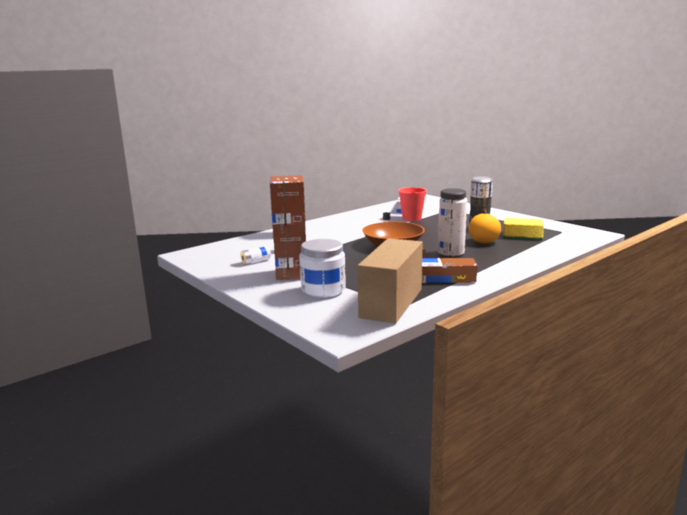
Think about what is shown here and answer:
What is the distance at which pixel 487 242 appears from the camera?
53.75 inches

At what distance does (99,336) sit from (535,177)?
12.194ft

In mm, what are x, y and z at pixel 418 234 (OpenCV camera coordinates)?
(182, -56, 1386)

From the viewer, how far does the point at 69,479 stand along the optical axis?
2.02 m

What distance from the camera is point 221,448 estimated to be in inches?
85.16

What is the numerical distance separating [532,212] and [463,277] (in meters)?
4.18

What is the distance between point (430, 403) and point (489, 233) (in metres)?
1.26

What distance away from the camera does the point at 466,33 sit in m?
4.55

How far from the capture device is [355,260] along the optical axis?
4.226 ft

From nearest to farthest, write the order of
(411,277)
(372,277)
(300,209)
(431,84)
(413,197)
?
(372,277)
(411,277)
(300,209)
(413,197)
(431,84)

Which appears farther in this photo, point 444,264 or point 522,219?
point 522,219

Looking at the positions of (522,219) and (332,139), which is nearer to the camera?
(522,219)

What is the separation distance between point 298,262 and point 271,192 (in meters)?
0.15

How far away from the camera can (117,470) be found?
81.15 inches

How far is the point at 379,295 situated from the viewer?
96.6 cm

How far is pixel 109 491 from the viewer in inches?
77.08

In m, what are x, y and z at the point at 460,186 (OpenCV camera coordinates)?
(1.008, -0.613, 4.943)
